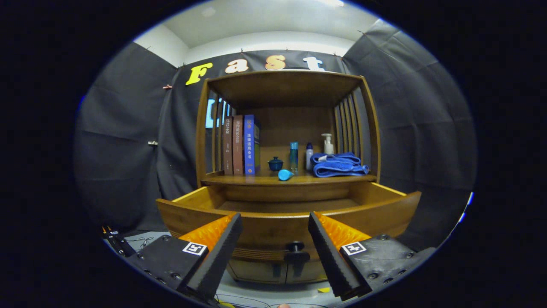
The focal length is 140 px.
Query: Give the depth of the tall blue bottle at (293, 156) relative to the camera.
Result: I'd say 610 mm.
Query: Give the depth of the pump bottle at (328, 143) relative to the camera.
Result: I'd say 605 mm.
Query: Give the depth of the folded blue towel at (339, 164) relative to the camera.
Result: I'd say 400 mm.
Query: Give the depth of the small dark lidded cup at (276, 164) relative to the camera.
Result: I'd say 593 mm.
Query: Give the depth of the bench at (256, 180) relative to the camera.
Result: I'd say 396 mm.
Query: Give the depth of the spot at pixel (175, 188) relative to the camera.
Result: I'd say 1050 mm.
